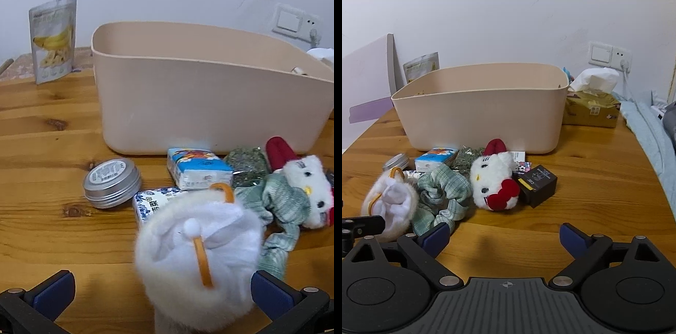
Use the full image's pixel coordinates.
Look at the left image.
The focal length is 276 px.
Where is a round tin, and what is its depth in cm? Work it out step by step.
Pixel: (111, 184)
Endpoints: (84, 195), (139, 171)
Span in the image = √((139 - 84)² + (195 - 171)²) = 60 px
Actual span ≈ 5.3 cm
Depth = focal length · actual span / span in the image = 276 · 5.3 / 60 = 24.4 cm
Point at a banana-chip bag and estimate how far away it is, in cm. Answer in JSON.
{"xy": [53, 40], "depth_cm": 38.9}
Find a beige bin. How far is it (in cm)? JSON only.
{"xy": [201, 91], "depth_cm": 22.9}
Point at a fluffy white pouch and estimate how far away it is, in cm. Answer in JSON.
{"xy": [197, 261], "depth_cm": 15.4}
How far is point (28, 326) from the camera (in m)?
0.07
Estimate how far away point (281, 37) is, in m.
0.61
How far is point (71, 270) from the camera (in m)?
0.20
